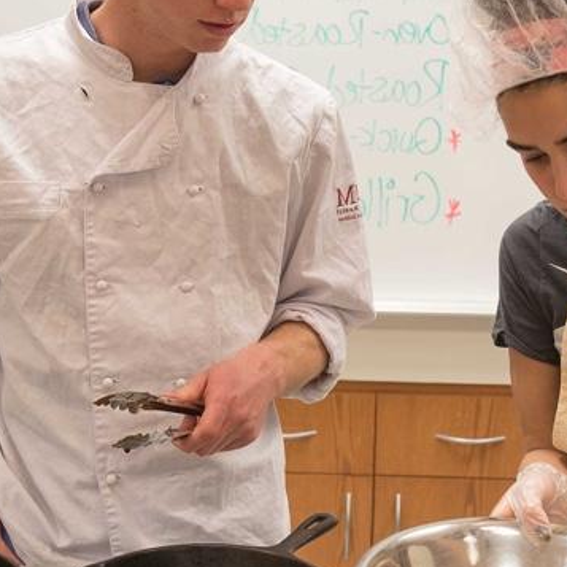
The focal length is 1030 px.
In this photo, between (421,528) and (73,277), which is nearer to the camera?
(421,528)

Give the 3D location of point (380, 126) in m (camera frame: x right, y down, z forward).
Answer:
(0.22, -0.35, 2.29)

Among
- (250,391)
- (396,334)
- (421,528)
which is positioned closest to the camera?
(421,528)

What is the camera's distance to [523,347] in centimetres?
133

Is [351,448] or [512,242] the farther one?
[351,448]

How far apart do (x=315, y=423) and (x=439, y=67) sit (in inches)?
33.4

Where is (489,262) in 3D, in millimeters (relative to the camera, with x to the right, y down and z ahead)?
(470, -47, 2326)

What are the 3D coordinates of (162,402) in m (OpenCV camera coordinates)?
(-0.13, 0.13, 1.11)

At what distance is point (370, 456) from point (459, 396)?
0.81 ft

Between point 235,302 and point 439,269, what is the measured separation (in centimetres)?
105

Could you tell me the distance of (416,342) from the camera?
7.61 feet

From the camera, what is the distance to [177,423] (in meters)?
1.35

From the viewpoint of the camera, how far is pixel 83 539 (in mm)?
1357

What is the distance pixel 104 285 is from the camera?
4.32 feet

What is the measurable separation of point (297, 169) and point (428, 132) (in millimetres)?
956

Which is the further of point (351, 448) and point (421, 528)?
point (351, 448)

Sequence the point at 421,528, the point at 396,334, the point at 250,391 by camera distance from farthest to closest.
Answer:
the point at 396,334, the point at 250,391, the point at 421,528

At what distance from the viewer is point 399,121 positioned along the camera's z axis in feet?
7.51

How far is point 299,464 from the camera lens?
239cm

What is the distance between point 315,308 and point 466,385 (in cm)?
97

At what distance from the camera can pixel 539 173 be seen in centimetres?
111

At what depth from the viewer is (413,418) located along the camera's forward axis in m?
2.34

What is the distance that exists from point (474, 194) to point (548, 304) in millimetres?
1042
